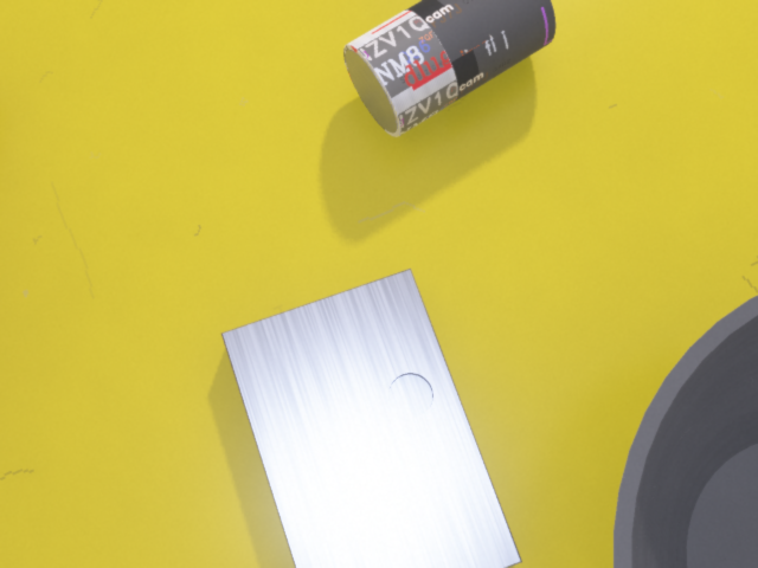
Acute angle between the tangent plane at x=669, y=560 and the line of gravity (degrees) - 34°
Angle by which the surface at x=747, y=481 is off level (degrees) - 0°
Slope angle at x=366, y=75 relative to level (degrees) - 90°
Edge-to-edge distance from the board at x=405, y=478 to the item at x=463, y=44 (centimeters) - 4.4 cm
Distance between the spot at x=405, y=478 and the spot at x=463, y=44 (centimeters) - 13.1 cm
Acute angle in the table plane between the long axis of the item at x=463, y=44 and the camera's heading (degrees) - 54°
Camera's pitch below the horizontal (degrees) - 75°
